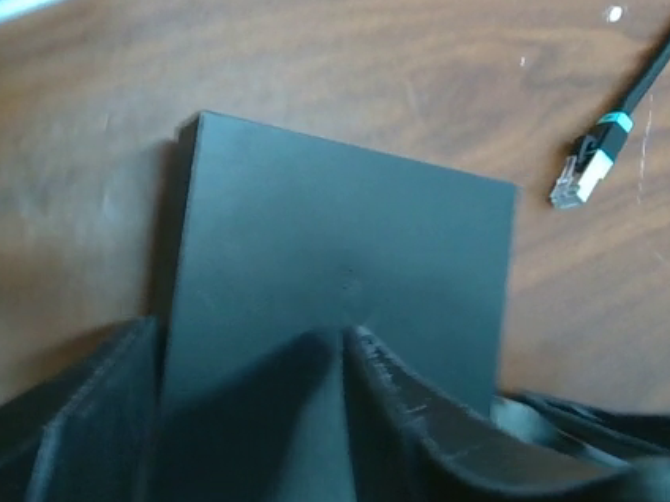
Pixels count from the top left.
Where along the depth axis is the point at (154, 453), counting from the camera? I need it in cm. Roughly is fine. 14 cm
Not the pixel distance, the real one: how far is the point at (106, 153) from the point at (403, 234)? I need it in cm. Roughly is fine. 8 cm
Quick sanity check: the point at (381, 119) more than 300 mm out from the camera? no
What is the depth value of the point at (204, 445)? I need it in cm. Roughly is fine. 15 cm
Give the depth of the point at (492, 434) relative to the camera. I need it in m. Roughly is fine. 0.09 m
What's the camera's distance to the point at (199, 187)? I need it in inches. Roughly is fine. 6 in
